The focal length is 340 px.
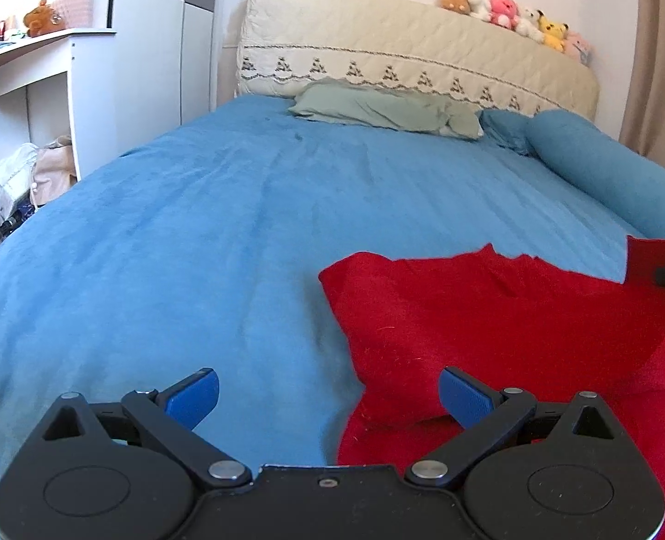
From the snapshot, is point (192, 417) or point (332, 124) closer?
point (192, 417)

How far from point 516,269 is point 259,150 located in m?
0.527

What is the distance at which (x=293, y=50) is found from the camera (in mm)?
1300

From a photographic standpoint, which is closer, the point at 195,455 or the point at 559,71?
the point at 195,455

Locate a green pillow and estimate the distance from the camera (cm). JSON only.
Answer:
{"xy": [388, 107], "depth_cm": 105.5}

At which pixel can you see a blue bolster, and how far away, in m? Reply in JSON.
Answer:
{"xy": [609, 171], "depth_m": 0.642}

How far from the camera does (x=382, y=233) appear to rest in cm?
39.9

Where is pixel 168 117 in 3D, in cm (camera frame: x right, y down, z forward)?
(-63.1, -60.4, 112.3)

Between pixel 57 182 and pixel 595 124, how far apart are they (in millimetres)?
2165

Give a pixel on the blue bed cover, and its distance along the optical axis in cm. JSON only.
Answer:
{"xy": [195, 231], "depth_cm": 36.0}

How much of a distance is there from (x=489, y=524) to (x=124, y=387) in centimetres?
22.0

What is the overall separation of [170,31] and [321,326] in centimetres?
130.6

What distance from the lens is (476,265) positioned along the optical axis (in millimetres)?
351

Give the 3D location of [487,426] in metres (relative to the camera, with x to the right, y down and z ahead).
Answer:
(0.039, 0.038, 0.072)

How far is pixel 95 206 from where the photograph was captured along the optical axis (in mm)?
382

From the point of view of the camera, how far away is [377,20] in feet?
3.977

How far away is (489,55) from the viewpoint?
47.75 inches

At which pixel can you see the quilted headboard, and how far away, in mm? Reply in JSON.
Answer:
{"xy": [416, 66], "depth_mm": 1279}

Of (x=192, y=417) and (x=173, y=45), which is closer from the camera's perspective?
(x=192, y=417)

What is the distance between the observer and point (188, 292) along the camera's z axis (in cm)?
27.4

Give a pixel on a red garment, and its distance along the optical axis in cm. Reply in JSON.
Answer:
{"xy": [494, 323], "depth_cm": 25.6}

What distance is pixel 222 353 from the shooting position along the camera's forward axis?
0.223 m
